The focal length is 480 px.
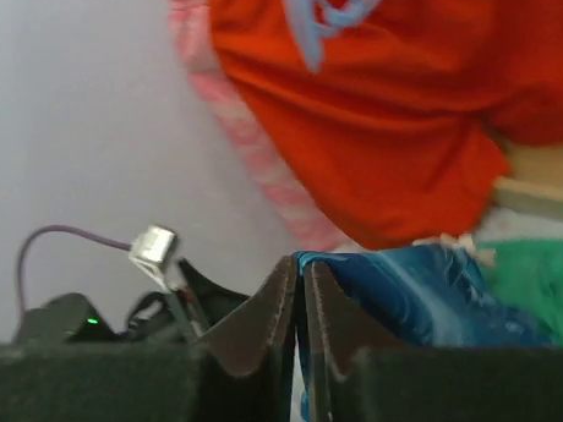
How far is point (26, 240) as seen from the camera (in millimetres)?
713

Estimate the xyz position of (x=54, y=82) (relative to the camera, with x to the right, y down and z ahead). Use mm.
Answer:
(-323, -183, 695)

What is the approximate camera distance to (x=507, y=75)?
605 mm

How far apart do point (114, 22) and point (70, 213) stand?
0.29 metres

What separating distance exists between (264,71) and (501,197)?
1.139ft

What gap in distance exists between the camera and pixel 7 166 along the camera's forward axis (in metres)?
0.69

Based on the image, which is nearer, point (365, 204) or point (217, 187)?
point (365, 204)

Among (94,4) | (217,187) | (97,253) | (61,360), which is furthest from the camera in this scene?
(217,187)

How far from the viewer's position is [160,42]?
29.58 inches

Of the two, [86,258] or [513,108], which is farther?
[86,258]

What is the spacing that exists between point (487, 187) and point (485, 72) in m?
0.15

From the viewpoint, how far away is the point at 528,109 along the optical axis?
59.5 centimetres

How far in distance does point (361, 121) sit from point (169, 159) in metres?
0.34

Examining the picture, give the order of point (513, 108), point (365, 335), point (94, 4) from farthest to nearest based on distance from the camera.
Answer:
point (94, 4)
point (513, 108)
point (365, 335)

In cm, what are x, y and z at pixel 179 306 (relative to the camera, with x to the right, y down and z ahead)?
(-9.2, 8.7, 44.3)

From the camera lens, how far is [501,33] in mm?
575

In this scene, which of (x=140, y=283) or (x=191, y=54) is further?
(x=140, y=283)

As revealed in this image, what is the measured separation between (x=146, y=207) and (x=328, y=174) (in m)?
0.32

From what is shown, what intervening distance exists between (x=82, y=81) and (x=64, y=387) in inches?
29.87

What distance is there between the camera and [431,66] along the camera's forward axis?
0.57m

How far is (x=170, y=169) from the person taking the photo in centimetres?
79.4

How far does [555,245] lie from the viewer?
0.55 m

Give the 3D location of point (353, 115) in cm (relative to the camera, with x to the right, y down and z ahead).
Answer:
(9.2, -12.3, 61.4)
